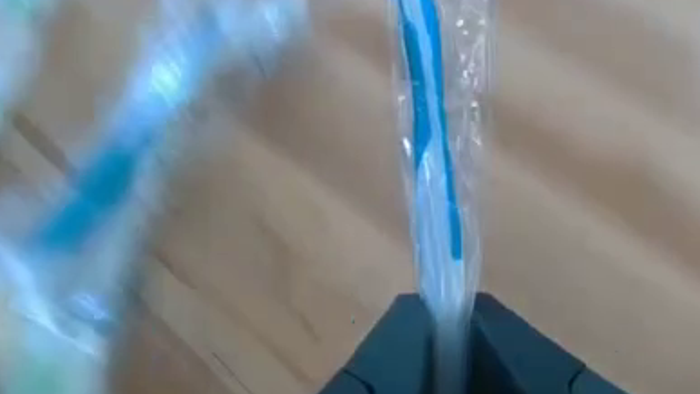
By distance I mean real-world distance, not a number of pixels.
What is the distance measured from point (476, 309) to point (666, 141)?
10.3 cm

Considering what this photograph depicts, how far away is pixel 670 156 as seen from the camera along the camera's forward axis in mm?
159

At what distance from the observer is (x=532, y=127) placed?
0.167m

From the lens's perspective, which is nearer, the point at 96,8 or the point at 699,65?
the point at 699,65

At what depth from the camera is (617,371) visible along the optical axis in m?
0.133

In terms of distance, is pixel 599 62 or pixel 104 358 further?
pixel 599 62

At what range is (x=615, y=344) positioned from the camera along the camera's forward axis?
0.447 feet

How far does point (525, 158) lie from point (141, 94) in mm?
116

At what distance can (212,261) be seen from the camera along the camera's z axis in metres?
0.156

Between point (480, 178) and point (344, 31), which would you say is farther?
point (344, 31)

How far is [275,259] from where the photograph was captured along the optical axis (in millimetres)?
155

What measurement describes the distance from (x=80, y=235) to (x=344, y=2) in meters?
0.108

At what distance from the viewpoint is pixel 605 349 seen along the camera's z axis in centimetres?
13.6

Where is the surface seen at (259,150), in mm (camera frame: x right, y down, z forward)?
(-26, -13, 171)

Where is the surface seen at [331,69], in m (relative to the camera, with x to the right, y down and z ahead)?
(-0.005, -0.039, 0.183)

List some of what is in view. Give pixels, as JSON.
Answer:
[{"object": "handle", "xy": [436, 281]}]

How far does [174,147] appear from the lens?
17.3 centimetres

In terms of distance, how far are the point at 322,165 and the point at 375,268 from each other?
1.37 inches
